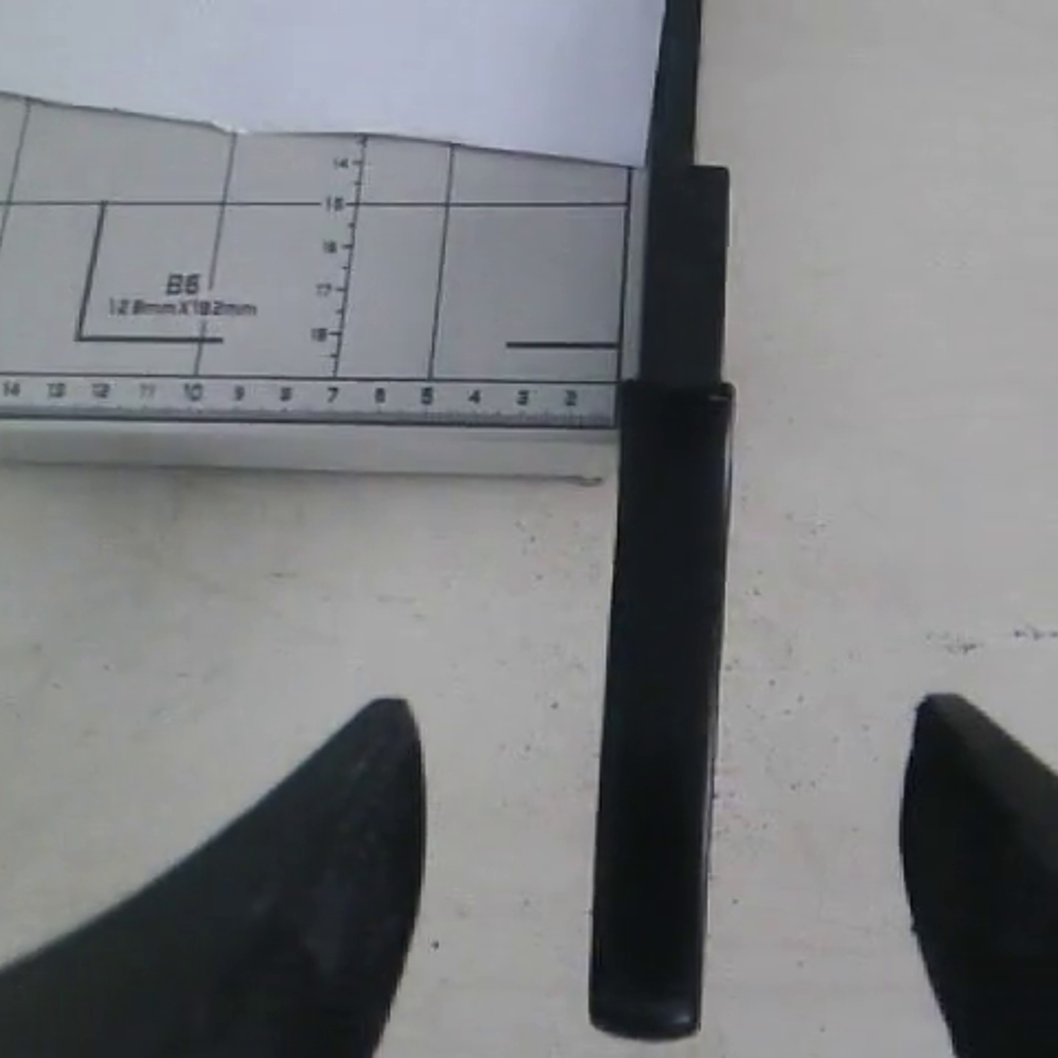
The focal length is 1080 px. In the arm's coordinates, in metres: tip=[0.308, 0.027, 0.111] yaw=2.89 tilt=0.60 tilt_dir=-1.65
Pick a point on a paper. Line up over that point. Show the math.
Paper: pixel (508, 76)
Going straight down, the gripper lands at: (721, 756)
Gap right in the picture: about -0.046 m
Gap up in the picture: about 0.148 m
Picture right, in the arm's axes = (cos(yaw), sin(yaw)) = (cos(2.89), sin(2.89)) = (-0.969, 0.249)
Picture up, in the arm's axes = (-sin(yaw), cos(yaw)) = (-0.249, -0.969)
Move = gap right * picture right + gap up * picture up = -0.046 * (-0.969, 0.249) + 0.148 * (-0.249, -0.969) = (0.008, -0.155) m
Goal = tip + move = (0.308, 0.027) + (0.008, -0.155) = (0.316, -0.128) m
Distance to move = sqrt(0.008^2 + (-0.155)^2) = 0.155 m
Lined up to begin with (within 0.02 m)? 0.155 >= 0.02, so no
